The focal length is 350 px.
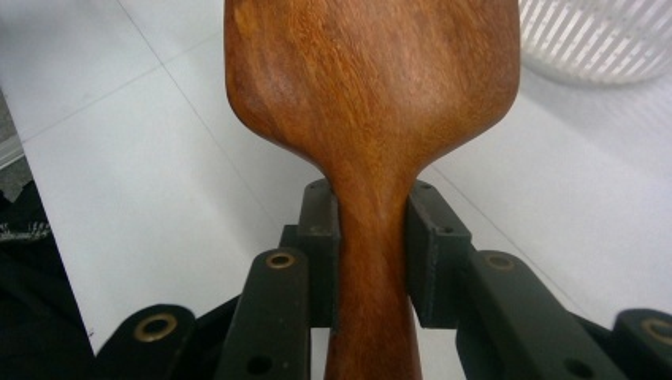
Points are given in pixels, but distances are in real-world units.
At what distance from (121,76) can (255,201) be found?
15.2 centimetres

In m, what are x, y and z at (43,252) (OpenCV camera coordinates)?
(-0.233, 0.050, 0.272)

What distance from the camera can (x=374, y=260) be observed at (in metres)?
0.079

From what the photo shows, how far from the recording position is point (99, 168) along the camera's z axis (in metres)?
0.218

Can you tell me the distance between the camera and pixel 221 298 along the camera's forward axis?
0.178m

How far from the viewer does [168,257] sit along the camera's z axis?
0.190 metres

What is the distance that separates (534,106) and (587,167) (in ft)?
0.152

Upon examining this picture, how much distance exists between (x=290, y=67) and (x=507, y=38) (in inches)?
2.01

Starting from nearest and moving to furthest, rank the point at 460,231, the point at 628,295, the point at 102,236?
1. the point at 460,231
2. the point at 628,295
3. the point at 102,236

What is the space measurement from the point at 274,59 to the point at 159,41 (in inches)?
9.40

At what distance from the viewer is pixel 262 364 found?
46 mm

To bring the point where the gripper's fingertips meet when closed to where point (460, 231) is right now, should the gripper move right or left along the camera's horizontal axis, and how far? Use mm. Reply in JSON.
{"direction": "right", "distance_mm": 17}

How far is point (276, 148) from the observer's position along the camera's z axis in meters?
0.213

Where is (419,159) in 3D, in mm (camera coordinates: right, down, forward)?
(20, -7, 81)

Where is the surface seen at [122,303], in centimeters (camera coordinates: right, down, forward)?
(-11.2, 6.0, 18.1)

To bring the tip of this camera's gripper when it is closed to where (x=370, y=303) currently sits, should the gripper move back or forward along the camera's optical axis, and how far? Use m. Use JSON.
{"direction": "back", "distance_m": 0.034}

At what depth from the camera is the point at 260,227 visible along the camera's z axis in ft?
0.631

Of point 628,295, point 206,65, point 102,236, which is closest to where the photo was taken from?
point 628,295

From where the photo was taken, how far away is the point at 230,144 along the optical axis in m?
0.218

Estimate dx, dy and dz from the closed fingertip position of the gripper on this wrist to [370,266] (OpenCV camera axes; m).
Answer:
(-0.001, 0.011, -0.033)

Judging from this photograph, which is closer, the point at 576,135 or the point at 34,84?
the point at 576,135

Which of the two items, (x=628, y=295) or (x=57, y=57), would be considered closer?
(x=628, y=295)

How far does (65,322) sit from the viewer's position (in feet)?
0.647

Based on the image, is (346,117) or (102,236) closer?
(346,117)

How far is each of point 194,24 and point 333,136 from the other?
25.0 cm

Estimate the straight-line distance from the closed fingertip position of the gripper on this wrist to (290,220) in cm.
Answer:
8.7
